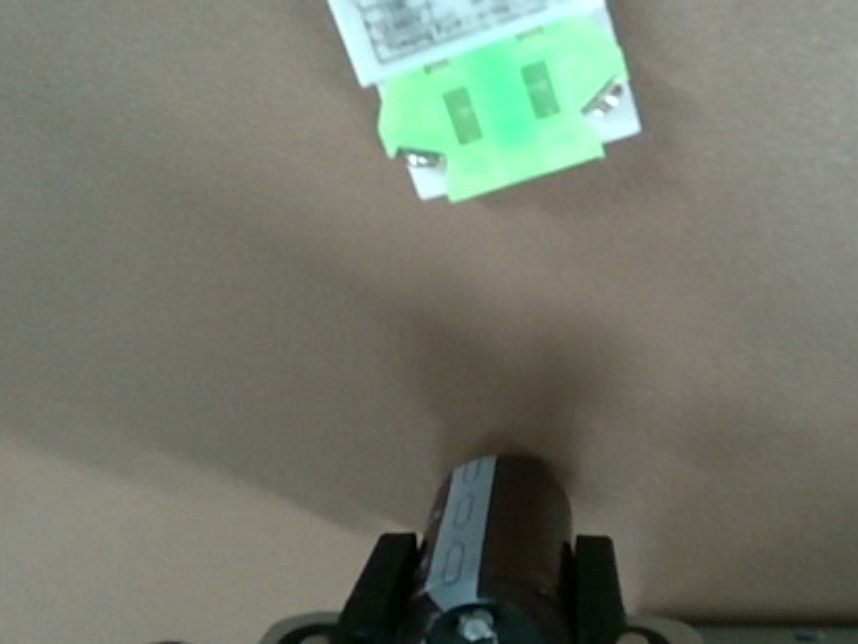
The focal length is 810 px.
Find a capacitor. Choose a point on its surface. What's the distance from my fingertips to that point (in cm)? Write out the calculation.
Where the fingertips would meet: pixel (493, 612), depth ≈ 16.4 cm
Capacitor: pixel (488, 630), depth ≈ 13.3 cm
Forward = object depth - fingertip depth = 13.3 - 16.4 = -3.1 cm
Right of the fingertips ≈ 0.1 cm
Down from the fingertips ≈ -0.9 cm
Total distance = sqrt(forward^2 + right^2 + down^2) = sqrt((-3.1)^2 + 0.1^2 + (-0.9)^2) = 3.2 cm
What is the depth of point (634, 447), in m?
0.16
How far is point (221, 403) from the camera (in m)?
0.16
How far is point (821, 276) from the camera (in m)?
0.15
